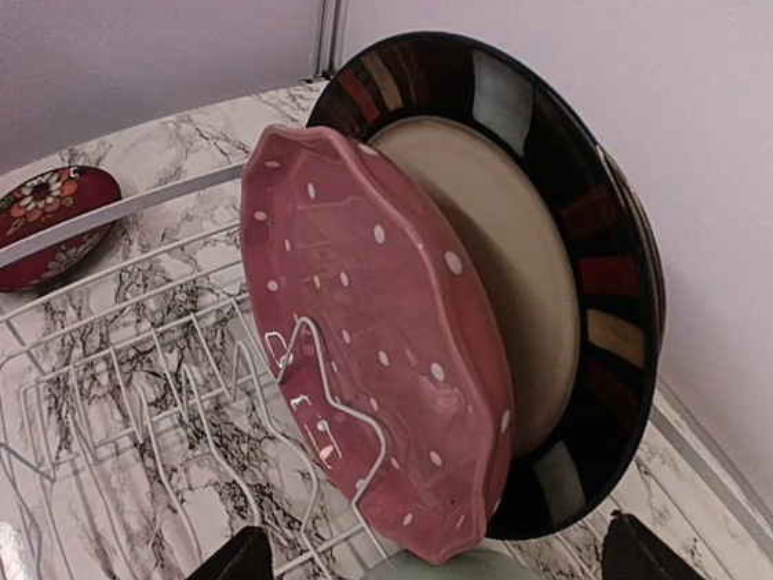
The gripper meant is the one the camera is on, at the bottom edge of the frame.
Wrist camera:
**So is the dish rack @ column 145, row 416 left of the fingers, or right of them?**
left

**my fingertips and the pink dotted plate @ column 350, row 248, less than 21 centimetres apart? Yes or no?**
Yes

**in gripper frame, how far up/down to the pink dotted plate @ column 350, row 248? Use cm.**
3.3 up

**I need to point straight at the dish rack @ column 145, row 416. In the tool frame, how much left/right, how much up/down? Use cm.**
18.1 left, 8.5 down

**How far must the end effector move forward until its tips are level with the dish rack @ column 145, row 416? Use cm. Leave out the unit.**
14.5

